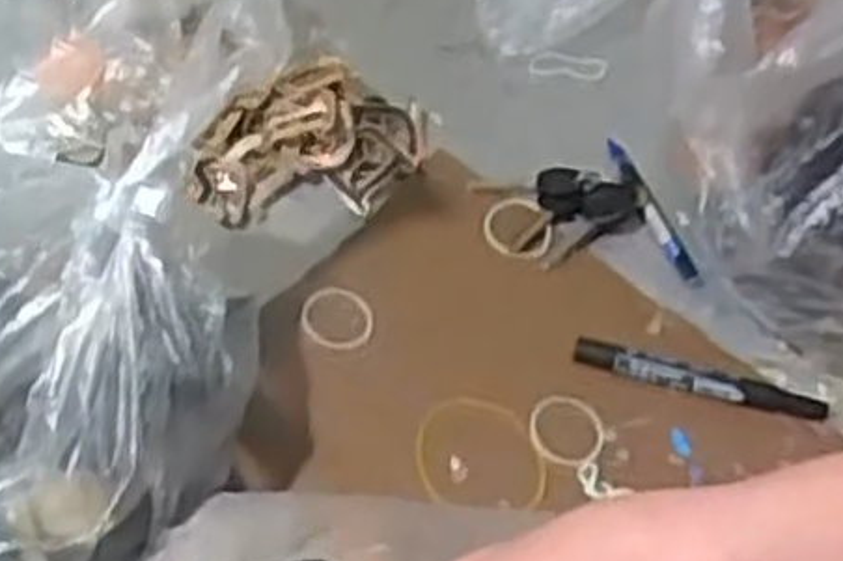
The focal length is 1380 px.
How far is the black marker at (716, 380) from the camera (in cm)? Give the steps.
Edge pixels: (574, 349), (830, 413)
True span across the line of sight ~ 14.2 cm
Span in the image = sqrt((830 - 574)**2 + (413 - 349)**2) = 264 px
Depth = focal length * true span / span in the image = 1380 * 14.2 / 264 = 74.2 cm
